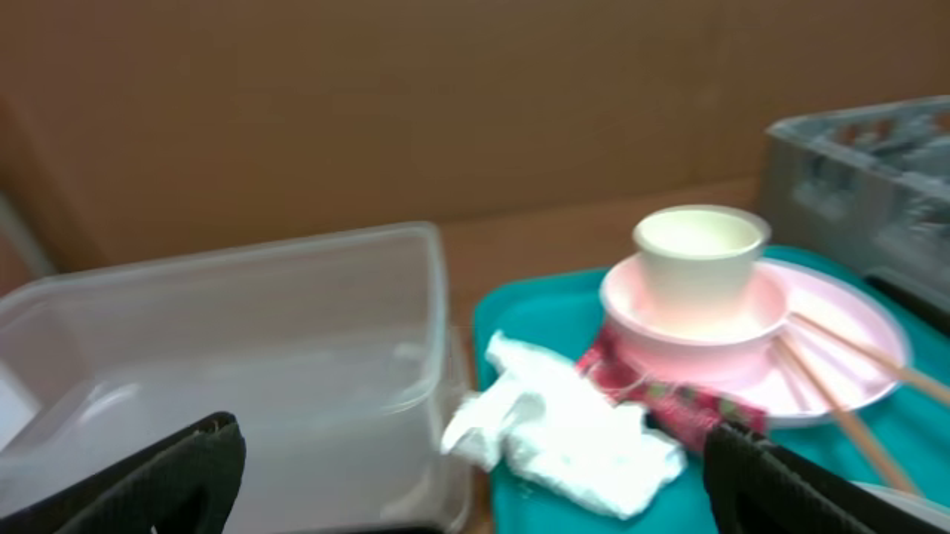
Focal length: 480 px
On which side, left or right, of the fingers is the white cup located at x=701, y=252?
Right.

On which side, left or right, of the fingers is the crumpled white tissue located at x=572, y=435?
Right.

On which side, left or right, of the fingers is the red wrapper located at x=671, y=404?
Right.

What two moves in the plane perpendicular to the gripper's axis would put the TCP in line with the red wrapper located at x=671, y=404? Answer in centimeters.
10.7 centimetres right, then 11.0 centimetres down.

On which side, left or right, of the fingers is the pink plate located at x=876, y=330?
Right.

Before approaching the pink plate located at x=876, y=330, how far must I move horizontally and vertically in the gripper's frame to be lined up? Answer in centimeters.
27.2 centimetres right, then 10.8 centimetres down.

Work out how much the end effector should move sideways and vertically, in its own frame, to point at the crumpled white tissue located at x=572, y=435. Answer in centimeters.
5.3 centimetres right, then 12.7 centimetres down.

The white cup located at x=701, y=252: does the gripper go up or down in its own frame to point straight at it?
Down.

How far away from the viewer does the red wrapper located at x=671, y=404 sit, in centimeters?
Approx. 26.3 centimetres.

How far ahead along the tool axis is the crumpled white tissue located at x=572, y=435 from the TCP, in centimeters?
Approx. 12.7 centimetres.

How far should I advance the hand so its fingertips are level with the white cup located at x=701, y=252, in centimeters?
Approx. 21.1 centimetres.

